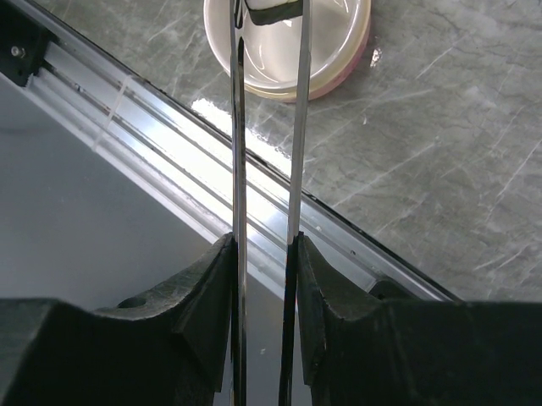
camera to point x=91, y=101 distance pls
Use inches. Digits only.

13.5

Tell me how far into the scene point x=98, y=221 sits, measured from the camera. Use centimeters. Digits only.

36.1

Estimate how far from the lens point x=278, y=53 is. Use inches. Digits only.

10.4

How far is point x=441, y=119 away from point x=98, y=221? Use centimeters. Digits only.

34.8

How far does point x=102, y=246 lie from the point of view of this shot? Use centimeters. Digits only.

36.5

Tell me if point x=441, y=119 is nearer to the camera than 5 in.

nope

